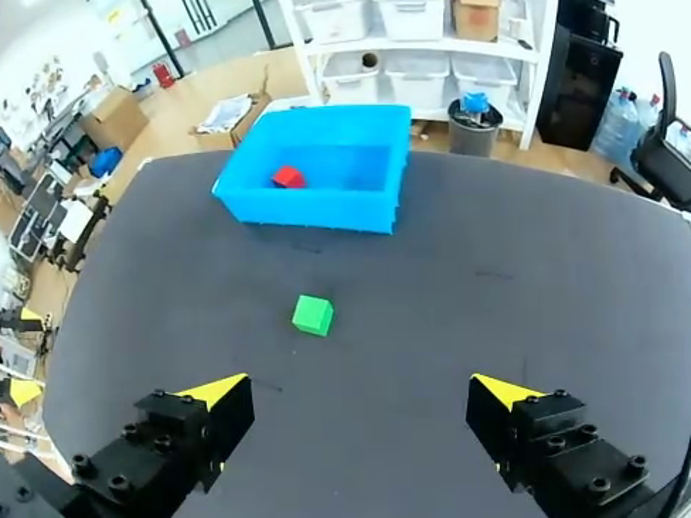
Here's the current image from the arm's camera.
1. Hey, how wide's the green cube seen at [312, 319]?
about 3.6 cm
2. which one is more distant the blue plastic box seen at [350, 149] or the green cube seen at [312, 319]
the blue plastic box
